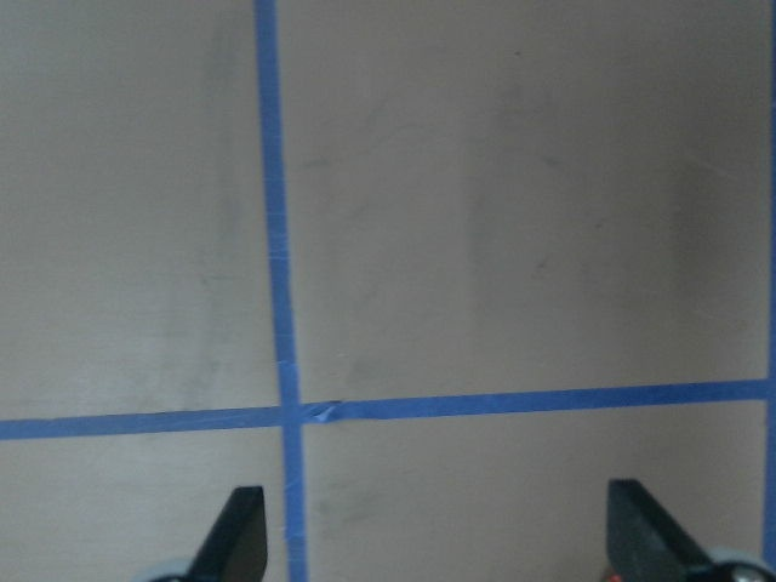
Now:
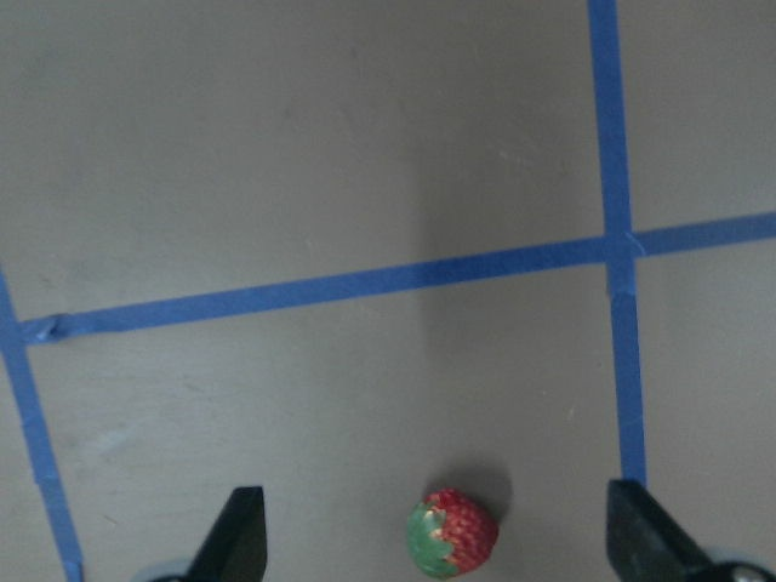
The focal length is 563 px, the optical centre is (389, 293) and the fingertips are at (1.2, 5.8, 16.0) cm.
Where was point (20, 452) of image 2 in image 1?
[278, 512]
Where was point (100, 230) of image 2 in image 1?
[381, 339]
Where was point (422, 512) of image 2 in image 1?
out of view
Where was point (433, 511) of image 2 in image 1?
out of view
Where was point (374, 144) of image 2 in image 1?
[603, 294]
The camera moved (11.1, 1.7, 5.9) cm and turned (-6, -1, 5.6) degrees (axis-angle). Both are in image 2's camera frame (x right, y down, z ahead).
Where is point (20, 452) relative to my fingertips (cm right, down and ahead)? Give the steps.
Same point in image 1: (278, 512)
Lens distortion: small
Without the rotation = (278, 512) rotated by (6, 1, -5.6) degrees = (310, 455)
Parallax in x = 310 − 20 = 290 px
Pixels from centre = 310 − 389 = -79 px
Depth = (focal length × move right − pixels from centre × move ahead) ÷ parallax = (563 × 11.1 − (-79) × 5.9) ÷ 290 = (6249.3 − (-466.1)) ÷ 290 = 6715.4 ÷ 290 = 23.2 cm
Right of the camera = (x − centre x) × depth ÷ focal length = (20 − 389) × 23.2 ÷ 563 = -15.2 cm
Down from the camera = (y − centre y) × depth ÷ focal length = (452 − 293) × 23.2 ÷ 563 = 6.6 cm
From the fingertips = (right, down, depth) − fingertips = (-15.2, 6.6, 23.2) − (1.2, 5.8, 16.0) = (-16.4, 0.8, 7.2) cm
If I closed now, would that point be between the fingertips? no
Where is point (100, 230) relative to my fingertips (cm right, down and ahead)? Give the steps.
Same point in image 1: (381, 339)
Lens distortion: small
Without the rotation = (381, 339) rotated by (6, 1, -5.6) degrees = (392, 280)
Parallax in x = 392 − 100 = 292 px
Pixels from centre = 392 − 389 = 3 px
Depth = (focal length × move right − pixels from centre × move ahead) ÷ parallax = (563 × 11.1 − 3 × 5.9) ÷ 292 = (6249.3 − 17.7) ÷ 292 = 6231.6 ÷ 292 = 21.3 cm
Right of the camera = (x − centre x) × depth ÷ focal length = (100 − 389) × 21.3 ÷ 563 = -10.9 cm
Down from the camera = (y − centre y) × depth ÷ focal length = (230 − 293) × 21.3 ÷ 563 = -2.4 cm
From the fingertips = (right, down, depth) − fingertips = (-10.9, -2.4, 21.3) − (1.2, 5.8, 16.0) = (-12.1, -8.2, 5.3) cm
If I closed now, would that point be between the fingertips? no
